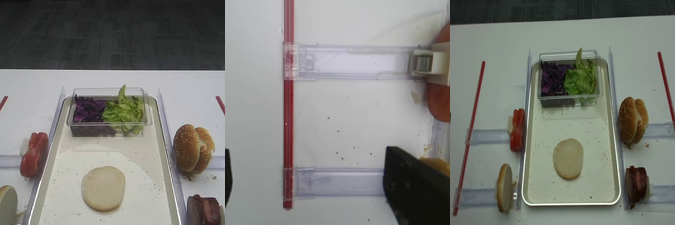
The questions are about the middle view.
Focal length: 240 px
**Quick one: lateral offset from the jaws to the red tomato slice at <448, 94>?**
That's 5.0 inches right.

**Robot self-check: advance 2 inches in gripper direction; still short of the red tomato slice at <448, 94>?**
yes

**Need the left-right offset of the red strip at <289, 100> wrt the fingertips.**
0.7 inches left, roughly.

